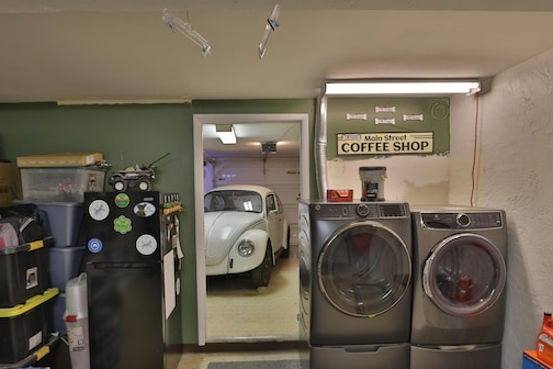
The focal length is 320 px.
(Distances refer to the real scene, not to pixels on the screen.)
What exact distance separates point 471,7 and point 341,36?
2.32 feet

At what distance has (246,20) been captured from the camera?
1.51 meters

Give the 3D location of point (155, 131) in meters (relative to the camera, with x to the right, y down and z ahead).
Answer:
(-1.09, -0.47, 2.89)

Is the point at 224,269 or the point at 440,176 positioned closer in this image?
the point at 440,176

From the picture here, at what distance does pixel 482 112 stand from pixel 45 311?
11.7 feet

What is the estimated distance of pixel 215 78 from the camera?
7.65 feet

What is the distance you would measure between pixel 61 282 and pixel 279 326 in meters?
2.02

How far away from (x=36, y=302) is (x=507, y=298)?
3.21 metres

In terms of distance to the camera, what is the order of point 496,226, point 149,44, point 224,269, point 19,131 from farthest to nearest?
point 224,269
point 19,131
point 496,226
point 149,44

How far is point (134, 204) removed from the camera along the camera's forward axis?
2229 mm

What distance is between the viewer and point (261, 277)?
14.7ft

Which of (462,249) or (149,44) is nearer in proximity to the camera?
(149,44)

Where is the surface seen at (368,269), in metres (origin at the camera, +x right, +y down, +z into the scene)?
(0.64, 0.60, 2.26)

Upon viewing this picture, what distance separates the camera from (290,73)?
88.8 inches

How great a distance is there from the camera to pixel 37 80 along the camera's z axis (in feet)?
7.50

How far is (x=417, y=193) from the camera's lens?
2932 millimetres

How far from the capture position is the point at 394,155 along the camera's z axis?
2912 mm

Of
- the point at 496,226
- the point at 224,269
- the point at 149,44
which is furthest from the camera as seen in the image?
the point at 224,269

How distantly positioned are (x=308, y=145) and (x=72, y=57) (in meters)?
1.84

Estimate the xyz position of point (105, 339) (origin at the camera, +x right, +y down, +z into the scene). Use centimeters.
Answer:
(-122, 111, 222)

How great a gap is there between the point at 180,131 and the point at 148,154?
13.9 inches

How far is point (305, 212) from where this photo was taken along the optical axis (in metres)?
2.35
